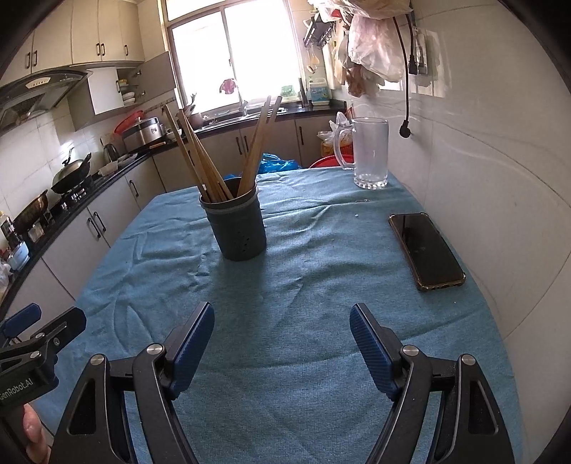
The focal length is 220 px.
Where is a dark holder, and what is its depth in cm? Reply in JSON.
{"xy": [236, 223], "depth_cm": 28.2}
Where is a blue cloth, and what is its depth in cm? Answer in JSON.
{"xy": [282, 387], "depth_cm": 17.7}
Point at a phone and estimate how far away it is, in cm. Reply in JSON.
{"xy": [435, 268], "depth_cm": 24.1}
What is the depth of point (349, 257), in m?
0.30
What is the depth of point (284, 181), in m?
0.53
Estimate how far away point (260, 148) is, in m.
0.28
